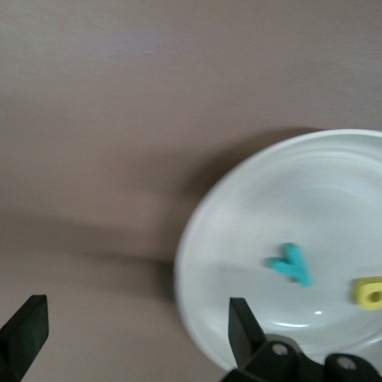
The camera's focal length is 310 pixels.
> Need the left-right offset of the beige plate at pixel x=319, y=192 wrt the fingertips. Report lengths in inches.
4.7 inches to the right.
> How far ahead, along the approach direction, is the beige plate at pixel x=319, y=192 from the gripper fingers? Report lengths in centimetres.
About 5.2 centimetres.
